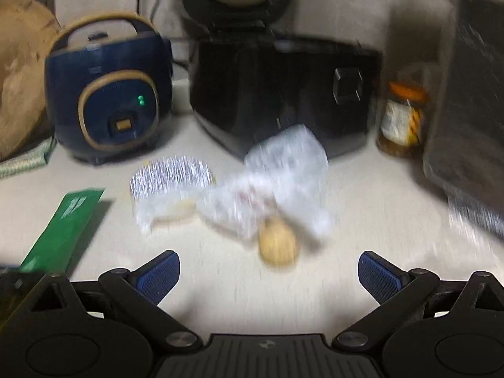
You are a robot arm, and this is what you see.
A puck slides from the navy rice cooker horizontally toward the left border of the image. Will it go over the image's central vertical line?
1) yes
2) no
2
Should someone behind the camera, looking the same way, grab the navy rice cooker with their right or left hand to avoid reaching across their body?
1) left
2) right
1
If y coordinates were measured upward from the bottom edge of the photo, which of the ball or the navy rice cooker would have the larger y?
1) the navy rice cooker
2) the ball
1
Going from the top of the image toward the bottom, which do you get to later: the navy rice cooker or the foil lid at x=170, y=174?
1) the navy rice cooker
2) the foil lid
2
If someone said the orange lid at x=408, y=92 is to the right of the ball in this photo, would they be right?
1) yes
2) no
1
